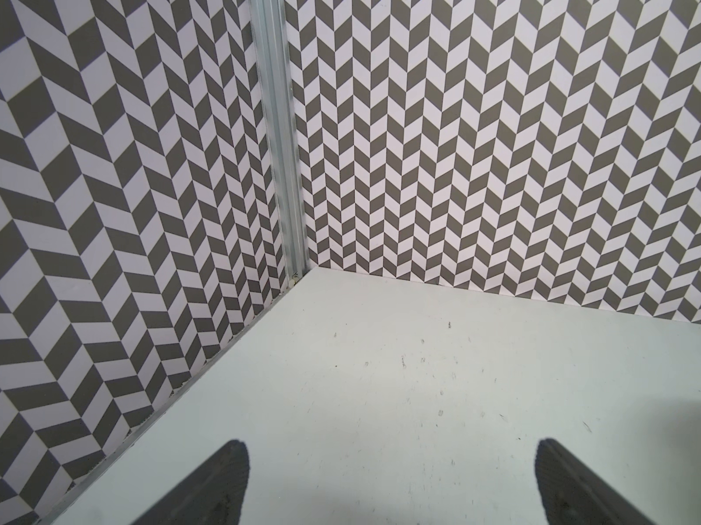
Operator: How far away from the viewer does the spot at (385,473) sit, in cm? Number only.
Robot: 21.3
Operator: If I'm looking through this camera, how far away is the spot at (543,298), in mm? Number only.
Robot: 451
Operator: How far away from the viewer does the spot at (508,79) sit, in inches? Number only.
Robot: 14.7
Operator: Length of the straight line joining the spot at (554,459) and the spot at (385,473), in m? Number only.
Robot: 0.172
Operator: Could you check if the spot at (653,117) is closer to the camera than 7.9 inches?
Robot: no
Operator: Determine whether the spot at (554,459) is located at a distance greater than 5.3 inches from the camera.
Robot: no
